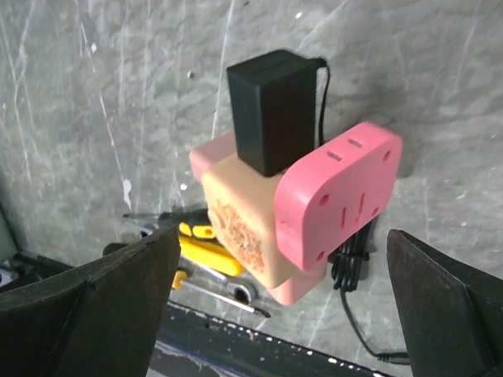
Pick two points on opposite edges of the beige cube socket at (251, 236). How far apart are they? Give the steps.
Real size ≈ 6.6 cm
Edges: (237, 157), (259, 280)
Size in pixels = sqrt((259 - 237)^2 + (280 - 157)^2) = 125 px
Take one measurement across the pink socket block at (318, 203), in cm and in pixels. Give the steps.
Real size ≈ 6.9 cm
Edges: (277, 242), (395, 134)
Size in pixels = sqrt((395 - 277)^2 + (242 - 134)^2) = 160 px
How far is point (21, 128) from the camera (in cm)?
41.6
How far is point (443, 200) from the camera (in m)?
0.203
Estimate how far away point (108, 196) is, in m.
0.373
